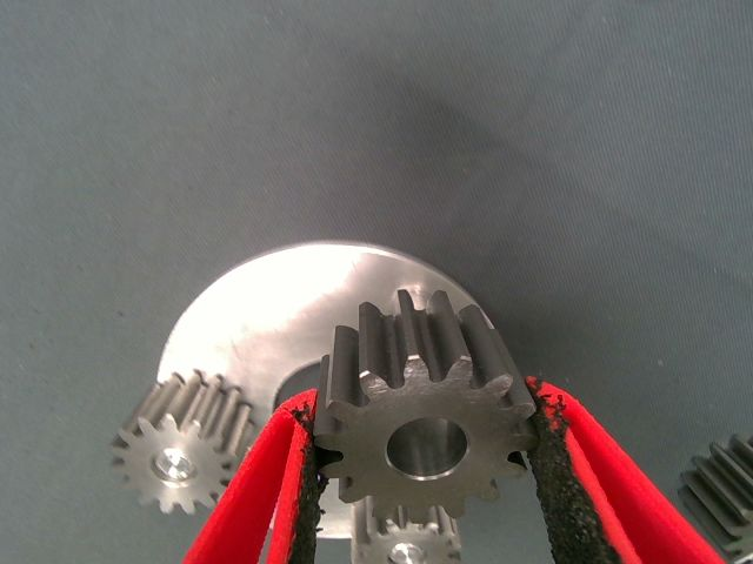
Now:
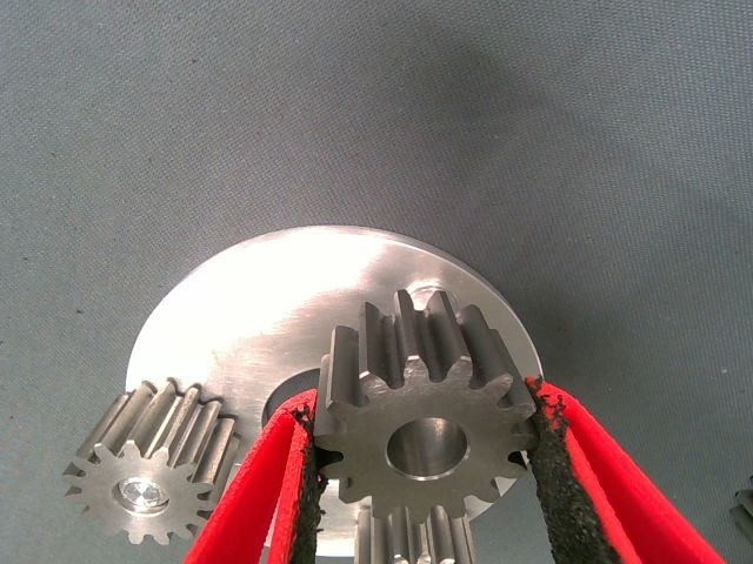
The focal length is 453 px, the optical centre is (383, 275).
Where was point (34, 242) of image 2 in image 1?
[89, 255]
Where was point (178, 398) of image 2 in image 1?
[203, 388]
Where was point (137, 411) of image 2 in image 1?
[168, 398]
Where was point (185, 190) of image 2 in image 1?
[217, 212]
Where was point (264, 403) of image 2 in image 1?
[275, 392]
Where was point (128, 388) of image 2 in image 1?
[160, 380]
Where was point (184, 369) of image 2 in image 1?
[206, 363]
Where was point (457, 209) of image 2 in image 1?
[435, 228]
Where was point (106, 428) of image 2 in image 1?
[145, 410]
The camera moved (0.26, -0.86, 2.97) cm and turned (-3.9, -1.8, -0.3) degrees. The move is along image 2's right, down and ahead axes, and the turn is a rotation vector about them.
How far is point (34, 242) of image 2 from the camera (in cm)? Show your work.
In image 1: (89, 255)
Lens distortion: small
Without the rotation = (89, 255) rotated by (3.9, 1.8, 0.3) degrees = (108, 223)
Parallax in x = 108 − 34 = 74 px
Pixels from centre = 108 − 383 = -275 px
Depth = (focal length × move right − pixels from centre × move ahead) / parallax = (453 × 0.26 − (-275) × 2.97) / 74 = (117.78 − (-816.75)) / 74 = 934.53 / 74 = 12.6 cm
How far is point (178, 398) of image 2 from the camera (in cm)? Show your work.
In image 1: (203, 388)
Lens distortion: small
Without the rotation = (203, 388) rotated by (3.9, 1.8, 0.3) degrees = (221, 354)
Parallax in y = 354 − 398 = -44 px
Pixels from centre = 354 − 275 = 79 px
Depth = (focal length × move down − pixels from centre × move ahead) / parallax = (453 × (-0.86) − 79 × 2.97) / (-44) = (-389.58 − 234.63) / (-44) = -624.21 / (-44) = 14.2 cm
